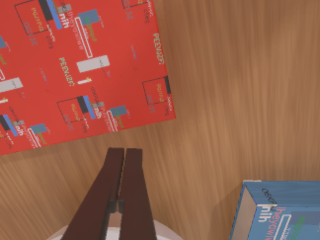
Estimate the real-world distance between the box seen at 40,30 and pixel 291,227. Answer: about 21.2cm
Camera-to-box seen at 40,30 range? Answer: about 11.2cm
Please report how much more distance separates the camera from pixel 291,227 than from pixel 308,30. Answer: about 3.4cm
What's the z-distance of pixel 94,81 from the camera? Answer: about 12.5cm
